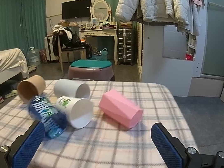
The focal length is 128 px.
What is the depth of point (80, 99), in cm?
27.7
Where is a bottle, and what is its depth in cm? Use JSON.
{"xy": [48, 114], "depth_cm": 23.9}
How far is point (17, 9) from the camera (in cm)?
266.9
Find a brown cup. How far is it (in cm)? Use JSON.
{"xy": [31, 88], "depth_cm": 44.9}
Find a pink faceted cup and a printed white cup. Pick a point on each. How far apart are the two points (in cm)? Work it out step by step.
Pink faceted cup: pixel (120, 109), depth ≈ 27.8 cm
Printed white cup: pixel (77, 113), depth ≈ 27.8 cm
Offset across the image ≈ 9.5 cm
Depth offset = 27.8 - 27.8 = 0.0 cm
Total distance = √(offset across the image² + depth offset²) = √(9.5² + 0.0²) = 9.5 cm
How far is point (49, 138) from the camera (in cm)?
26.1
